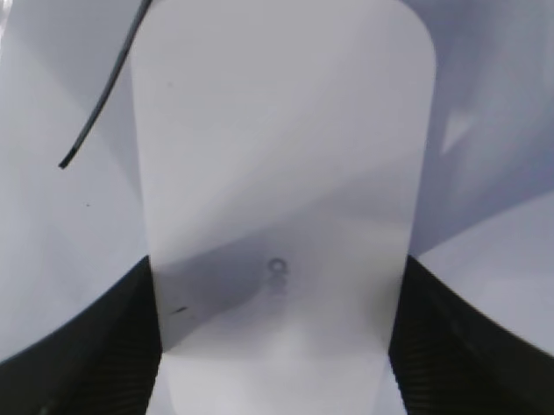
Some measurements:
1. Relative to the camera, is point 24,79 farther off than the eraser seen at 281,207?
Yes.
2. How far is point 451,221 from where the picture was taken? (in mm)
145
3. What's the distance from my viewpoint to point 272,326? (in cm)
11
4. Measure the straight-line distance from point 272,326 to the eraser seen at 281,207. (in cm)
3
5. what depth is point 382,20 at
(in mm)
81
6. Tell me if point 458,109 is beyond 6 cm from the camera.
Yes.
